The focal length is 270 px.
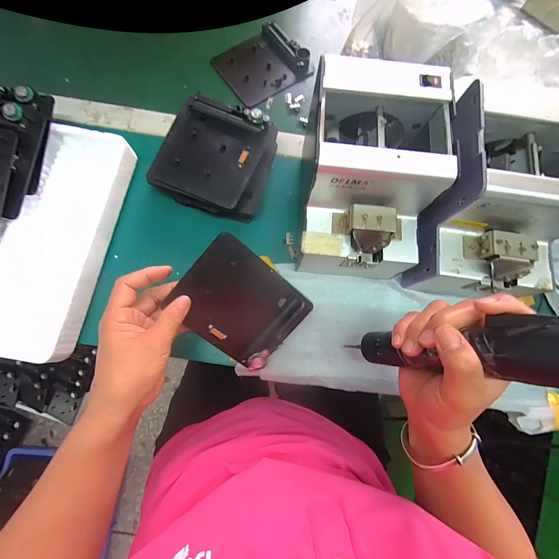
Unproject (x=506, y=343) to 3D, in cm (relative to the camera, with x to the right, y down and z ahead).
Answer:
(15.2, 4.3, 18.0)

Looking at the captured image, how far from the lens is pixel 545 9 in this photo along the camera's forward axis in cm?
47.6

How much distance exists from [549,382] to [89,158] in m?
0.503

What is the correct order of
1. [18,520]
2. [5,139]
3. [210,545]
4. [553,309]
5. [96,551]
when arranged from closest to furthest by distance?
[210,545] → [18,520] → [96,551] → [5,139] → [553,309]

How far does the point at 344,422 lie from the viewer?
633 mm

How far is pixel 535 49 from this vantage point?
32.5 centimetres

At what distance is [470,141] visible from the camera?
24.9 cm

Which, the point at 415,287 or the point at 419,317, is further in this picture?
the point at 415,287

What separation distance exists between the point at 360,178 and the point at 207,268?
0.564 ft

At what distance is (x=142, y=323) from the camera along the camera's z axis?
278 mm

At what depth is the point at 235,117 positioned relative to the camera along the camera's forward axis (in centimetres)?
33.9

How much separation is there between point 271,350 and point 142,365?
0.132 meters

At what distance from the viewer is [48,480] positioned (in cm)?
22.3

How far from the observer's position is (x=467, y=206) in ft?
0.823

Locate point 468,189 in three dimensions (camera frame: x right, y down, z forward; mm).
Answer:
(172, -82, 246)

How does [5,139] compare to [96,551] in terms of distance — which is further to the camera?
[5,139]

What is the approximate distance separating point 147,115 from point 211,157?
6.18 inches

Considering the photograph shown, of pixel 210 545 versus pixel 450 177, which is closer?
pixel 210 545

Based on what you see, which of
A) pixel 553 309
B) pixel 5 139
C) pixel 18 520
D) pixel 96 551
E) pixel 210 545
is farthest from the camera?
pixel 553 309

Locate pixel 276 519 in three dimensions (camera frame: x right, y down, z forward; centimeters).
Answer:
(-0.3, 18.4, 20.7)

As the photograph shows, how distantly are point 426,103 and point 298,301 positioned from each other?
231mm

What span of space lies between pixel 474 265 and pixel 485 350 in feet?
0.435

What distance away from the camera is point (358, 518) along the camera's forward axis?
0.700ft
